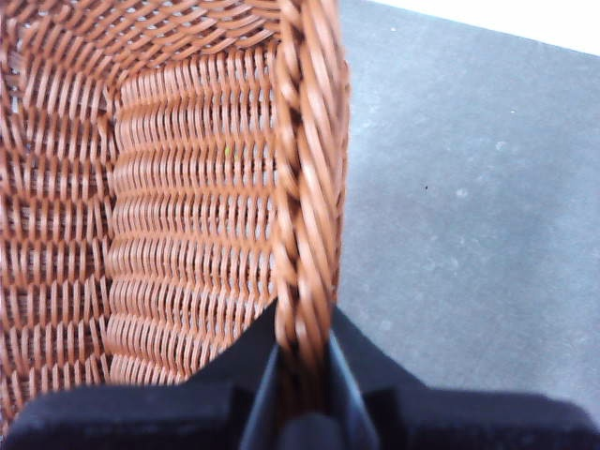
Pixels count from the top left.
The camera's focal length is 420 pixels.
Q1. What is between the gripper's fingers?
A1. The rim of the woven basket is between the fingers.

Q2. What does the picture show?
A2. A close view from above of an orange-brown woven basket on a grey surface, with its rim between dark gripper fingers.

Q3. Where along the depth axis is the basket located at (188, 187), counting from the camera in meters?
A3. about 0.215 m

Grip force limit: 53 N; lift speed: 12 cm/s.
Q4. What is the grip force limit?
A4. 53 N

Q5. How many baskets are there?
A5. There is one basket.

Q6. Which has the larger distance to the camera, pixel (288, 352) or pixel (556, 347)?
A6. pixel (556, 347)

